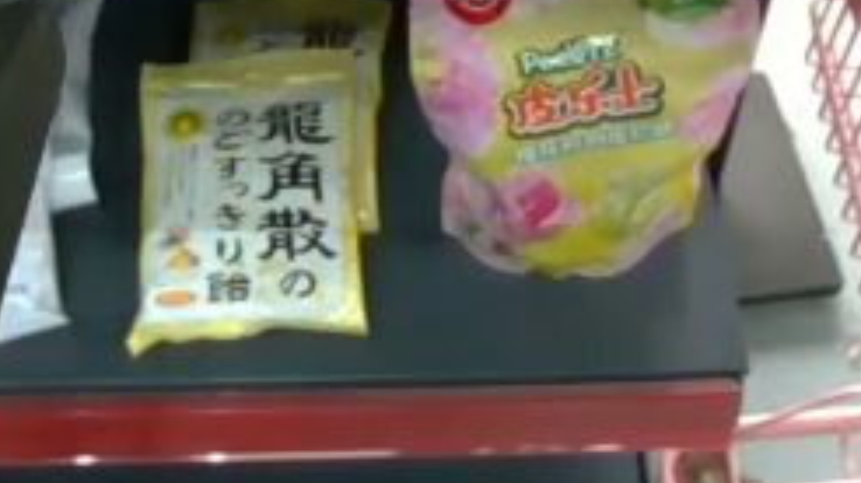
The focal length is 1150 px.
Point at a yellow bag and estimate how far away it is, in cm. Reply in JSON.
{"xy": [246, 120], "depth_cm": 70.6}
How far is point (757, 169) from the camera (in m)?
1.321
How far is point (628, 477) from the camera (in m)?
1.002
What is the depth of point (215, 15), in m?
0.775
